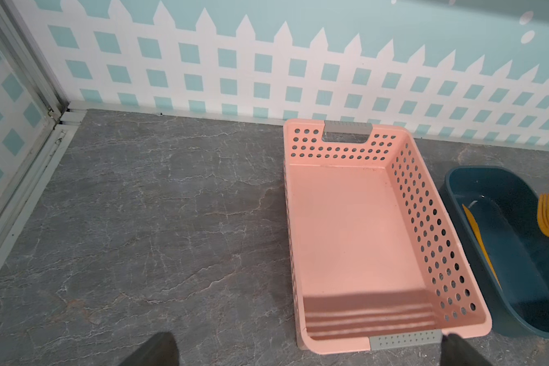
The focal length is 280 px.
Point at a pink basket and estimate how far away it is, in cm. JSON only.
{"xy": [384, 282], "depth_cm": 38.4}
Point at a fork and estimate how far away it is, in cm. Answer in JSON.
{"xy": [545, 214], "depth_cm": 32.2}
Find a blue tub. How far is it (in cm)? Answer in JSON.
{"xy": [537, 301], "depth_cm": 41.1}
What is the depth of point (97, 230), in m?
0.358
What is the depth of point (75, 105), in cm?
49.0
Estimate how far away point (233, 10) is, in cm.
41.1
